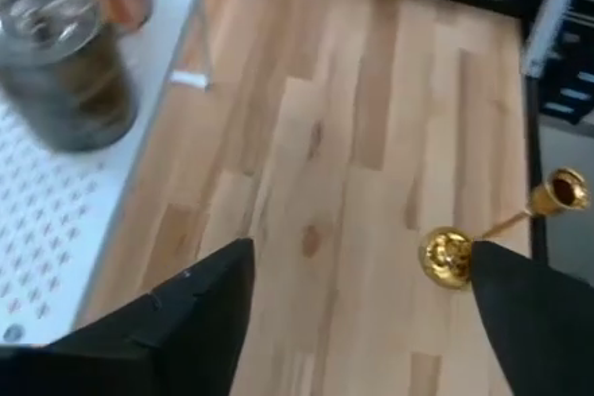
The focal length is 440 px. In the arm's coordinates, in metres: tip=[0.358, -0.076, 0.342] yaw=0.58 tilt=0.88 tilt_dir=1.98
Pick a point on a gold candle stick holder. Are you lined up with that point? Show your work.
Gold candle stick holder: at (561, 194)
Where the gripper would land if lowered vertically: (257, 391)
Gap right in the picture ≈ 0.190 m
Gap up in the picture ≈ 0.115 m
Picture right, in the arm's axes = (cos(yaw), sin(yaw)) = (cos(0.58), sin(0.58)) = (0.836, 0.548)
Picture up, in the arm's axes = (-sin(yaw), cos(yaw)) = (-0.548, 0.836)
Move = gap right × picture right + gap up × picture up = 0.190 × (0.836, 0.548) + 0.115 × (-0.548, 0.836) = (0.096, 0.200) m
New position = tip + move = (0.358, -0.076) + (0.096, 0.200) = (0.454, 0.124) m
Distance to move = √(0.096² + 0.200²) = 0.222 m
Lined up (within 0.02 m)? 0.222 ≥ 0.02, so no
